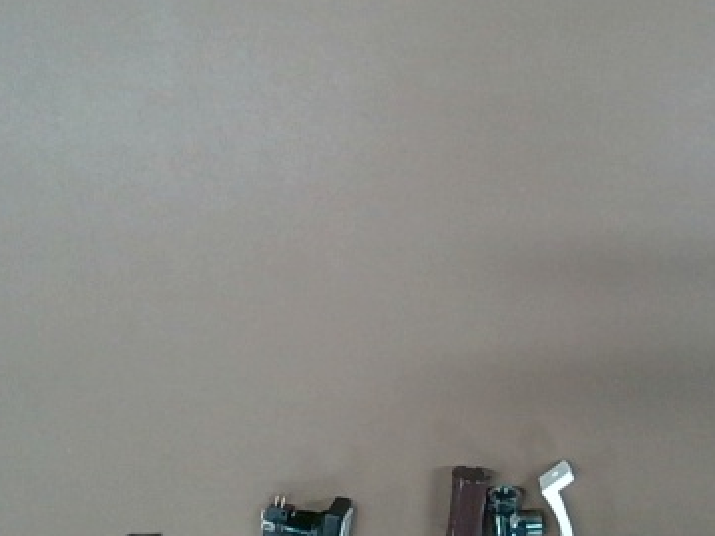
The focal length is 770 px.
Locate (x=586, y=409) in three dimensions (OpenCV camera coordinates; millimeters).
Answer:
(173, 107, 566)

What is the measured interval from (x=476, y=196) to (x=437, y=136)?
0.168ft

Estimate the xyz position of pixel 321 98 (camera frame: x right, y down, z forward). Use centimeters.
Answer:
(-2.4, -11.9, 55.2)

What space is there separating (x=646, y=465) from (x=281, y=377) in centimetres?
28.5

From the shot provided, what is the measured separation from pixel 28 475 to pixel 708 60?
58.3 cm

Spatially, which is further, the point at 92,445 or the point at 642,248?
the point at 92,445

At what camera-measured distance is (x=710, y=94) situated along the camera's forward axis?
534mm

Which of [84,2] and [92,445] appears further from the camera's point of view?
[92,445]

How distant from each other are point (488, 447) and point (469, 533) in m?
0.064

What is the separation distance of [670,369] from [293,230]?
0.299m

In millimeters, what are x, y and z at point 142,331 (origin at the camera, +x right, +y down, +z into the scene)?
(-155, 47, 580)

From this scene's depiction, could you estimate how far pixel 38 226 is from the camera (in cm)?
57.4

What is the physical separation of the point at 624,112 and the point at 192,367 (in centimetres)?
36.4

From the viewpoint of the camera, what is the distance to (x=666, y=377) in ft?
1.837

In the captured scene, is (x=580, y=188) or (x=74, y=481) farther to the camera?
(x=74, y=481)

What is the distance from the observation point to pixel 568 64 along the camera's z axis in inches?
21.19

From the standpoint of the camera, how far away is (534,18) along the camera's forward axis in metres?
0.536

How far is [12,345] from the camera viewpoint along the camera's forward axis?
586 mm

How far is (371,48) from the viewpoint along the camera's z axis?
0.545 meters

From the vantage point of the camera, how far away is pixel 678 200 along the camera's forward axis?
0.544 meters

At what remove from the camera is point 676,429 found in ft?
1.850
